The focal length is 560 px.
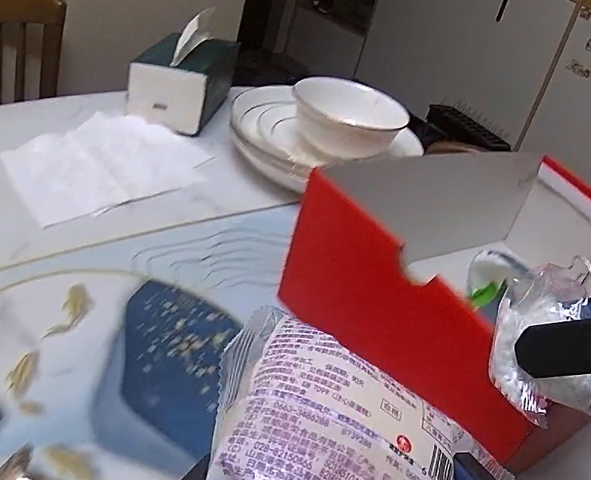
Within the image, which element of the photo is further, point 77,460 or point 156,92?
point 156,92

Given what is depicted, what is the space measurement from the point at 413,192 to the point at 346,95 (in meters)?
0.191

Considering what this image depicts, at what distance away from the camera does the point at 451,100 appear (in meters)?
2.382

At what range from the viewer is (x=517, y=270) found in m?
0.406

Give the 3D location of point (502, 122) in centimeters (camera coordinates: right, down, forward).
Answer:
(83.0, -50.4, 218.8)

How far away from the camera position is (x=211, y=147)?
1.965ft

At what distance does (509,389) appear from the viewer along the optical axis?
0.629ft

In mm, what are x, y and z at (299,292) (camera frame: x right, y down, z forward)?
(3, 37, 398)

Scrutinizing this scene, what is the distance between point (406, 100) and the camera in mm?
2596

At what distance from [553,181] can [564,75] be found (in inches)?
67.09

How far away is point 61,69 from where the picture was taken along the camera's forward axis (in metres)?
1.235

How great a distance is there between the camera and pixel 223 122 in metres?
0.653

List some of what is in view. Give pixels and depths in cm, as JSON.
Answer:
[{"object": "purple-printed packet", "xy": [335, 469], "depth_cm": 11.4}]

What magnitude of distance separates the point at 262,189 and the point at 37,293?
0.247 m

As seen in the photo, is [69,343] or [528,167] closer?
[69,343]

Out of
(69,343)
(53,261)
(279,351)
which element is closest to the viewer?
(279,351)

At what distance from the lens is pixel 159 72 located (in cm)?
57.1

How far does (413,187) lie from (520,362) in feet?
0.859
